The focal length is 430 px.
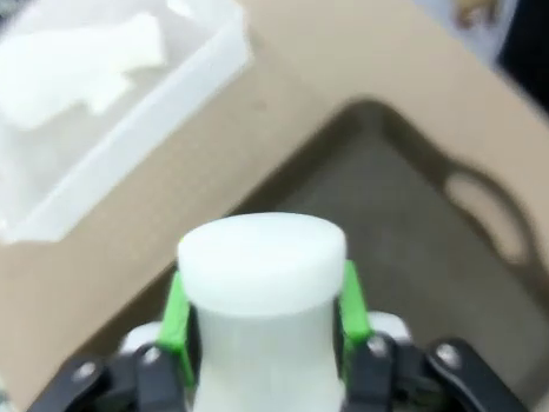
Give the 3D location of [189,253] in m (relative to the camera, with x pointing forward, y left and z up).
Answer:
(0.126, 0.026, -0.014)

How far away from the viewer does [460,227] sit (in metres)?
0.326

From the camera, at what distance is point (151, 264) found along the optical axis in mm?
368

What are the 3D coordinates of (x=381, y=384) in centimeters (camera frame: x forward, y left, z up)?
(9.1, -2.5, -4.2)

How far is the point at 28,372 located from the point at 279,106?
0.370 meters

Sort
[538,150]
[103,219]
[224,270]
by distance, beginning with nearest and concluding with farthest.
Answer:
[224,270] < [538,150] < [103,219]

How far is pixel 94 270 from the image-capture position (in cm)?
37.7

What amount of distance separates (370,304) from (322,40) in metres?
0.242

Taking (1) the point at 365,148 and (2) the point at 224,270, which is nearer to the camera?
(2) the point at 224,270

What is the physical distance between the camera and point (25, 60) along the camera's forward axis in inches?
13.12

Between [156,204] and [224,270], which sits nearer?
[224,270]

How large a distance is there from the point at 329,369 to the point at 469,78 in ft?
1.056

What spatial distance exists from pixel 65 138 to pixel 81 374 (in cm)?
37.7

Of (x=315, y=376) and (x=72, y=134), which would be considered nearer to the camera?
(x=315, y=376)

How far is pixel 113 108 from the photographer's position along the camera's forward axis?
0.405 m

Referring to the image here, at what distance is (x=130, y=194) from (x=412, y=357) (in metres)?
0.333

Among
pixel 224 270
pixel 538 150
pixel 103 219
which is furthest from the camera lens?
pixel 103 219

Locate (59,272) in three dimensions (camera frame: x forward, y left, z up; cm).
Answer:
(38.3, 21.3, -6.7)

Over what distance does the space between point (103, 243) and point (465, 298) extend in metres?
0.325

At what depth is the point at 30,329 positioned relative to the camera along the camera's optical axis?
0.378 meters

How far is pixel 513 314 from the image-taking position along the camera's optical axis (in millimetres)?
304

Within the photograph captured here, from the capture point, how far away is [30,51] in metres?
0.334

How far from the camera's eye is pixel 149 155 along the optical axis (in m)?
0.388
